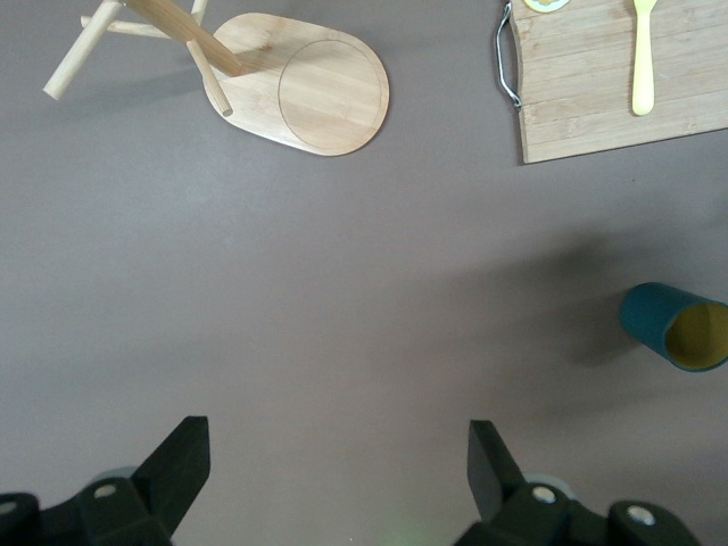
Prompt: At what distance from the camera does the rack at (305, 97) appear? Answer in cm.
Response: About 51 cm

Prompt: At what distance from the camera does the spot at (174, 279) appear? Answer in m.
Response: About 0.57 m

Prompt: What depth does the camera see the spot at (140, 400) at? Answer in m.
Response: About 0.61 m

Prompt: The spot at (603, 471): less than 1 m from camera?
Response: Yes

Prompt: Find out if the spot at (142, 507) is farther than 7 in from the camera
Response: No

